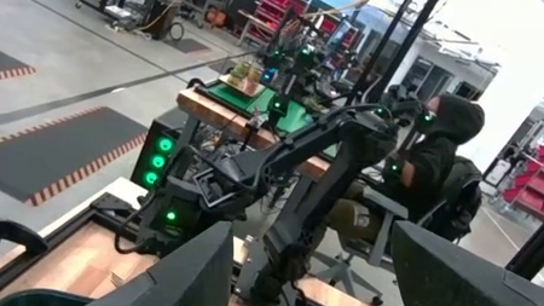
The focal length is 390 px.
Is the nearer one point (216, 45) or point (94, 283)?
point (94, 283)

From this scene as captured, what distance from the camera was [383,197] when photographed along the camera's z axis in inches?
76.86

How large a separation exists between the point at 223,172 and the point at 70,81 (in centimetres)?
337.1

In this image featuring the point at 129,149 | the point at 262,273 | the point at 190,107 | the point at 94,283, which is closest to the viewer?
the point at 94,283

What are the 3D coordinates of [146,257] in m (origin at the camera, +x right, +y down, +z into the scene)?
(-0.235, 0.196, 0.733)

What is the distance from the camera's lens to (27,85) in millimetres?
3040

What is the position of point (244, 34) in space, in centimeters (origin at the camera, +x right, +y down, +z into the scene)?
(-40.7, -178.3, 602.2)

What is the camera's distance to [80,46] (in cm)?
430.4

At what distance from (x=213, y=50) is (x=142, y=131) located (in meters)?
3.277

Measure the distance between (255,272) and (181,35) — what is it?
5.963 meters

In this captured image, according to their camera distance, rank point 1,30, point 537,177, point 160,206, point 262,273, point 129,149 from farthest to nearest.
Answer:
point 537,177 → point 1,30 → point 129,149 → point 262,273 → point 160,206

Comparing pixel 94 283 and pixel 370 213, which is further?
pixel 370 213

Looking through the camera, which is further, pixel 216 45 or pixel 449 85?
pixel 216 45

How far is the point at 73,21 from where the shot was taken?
4.932 metres

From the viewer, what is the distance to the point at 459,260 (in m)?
0.079

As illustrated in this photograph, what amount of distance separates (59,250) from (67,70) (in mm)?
3434

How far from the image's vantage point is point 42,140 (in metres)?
2.507

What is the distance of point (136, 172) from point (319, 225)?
6.264 feet

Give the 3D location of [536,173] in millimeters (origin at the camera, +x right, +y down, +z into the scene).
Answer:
(3505, 272, 5058)

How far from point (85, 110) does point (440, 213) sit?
267.8 centimetres

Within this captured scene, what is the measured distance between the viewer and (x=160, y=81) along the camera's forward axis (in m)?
4.508

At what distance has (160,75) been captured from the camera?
4.744 meters

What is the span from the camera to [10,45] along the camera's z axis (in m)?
3.510
